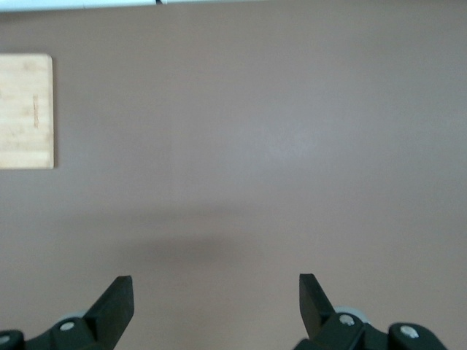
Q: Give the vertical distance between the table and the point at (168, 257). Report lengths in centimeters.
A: Its height is 0.0cm.
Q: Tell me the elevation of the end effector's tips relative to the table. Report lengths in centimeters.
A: The drop is 43.5cm.
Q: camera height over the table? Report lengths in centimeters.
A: It's 59.8cm up.
